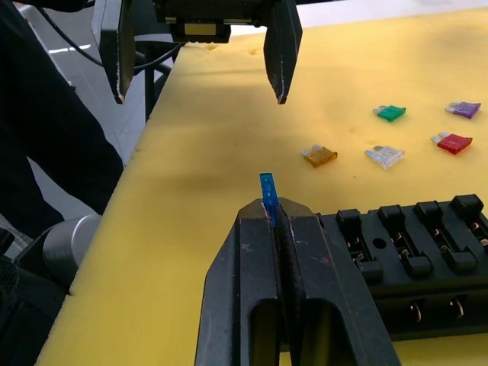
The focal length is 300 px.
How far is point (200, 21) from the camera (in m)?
0.174
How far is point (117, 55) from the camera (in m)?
0.126
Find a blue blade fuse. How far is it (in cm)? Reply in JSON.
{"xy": [270, 197], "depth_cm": 10.0}
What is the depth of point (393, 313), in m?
0.111
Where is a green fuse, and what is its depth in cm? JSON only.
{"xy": [389, 112], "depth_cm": 22.8}
